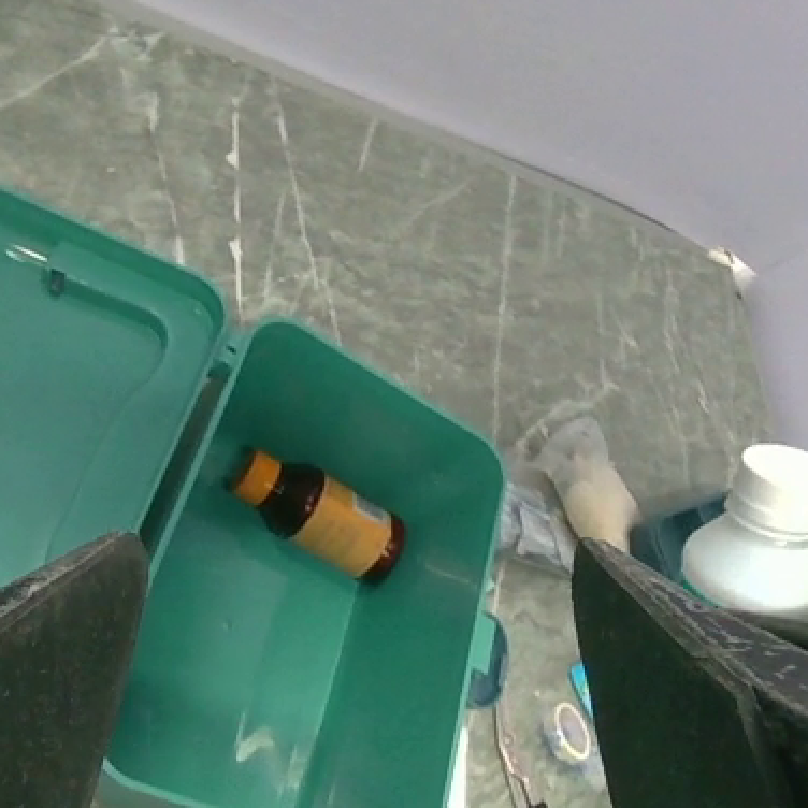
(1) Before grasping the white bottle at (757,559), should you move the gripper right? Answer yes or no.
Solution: yes
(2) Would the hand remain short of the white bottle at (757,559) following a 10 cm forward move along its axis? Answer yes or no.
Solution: no
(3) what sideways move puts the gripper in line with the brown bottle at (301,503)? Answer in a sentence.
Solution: The left-right offset of the brown bottle at (301,503) with respect to the end effector is 5.2 cm left.
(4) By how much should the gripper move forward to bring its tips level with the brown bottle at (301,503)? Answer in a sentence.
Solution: The brown bottle at (301,503) lies ahead of the gripper tips, along the gripper axis, by 19.8 cm.
